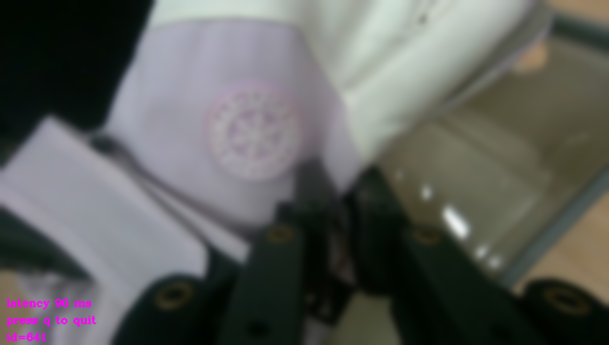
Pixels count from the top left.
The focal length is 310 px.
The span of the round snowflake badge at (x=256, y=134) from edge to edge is 0.027 meters.
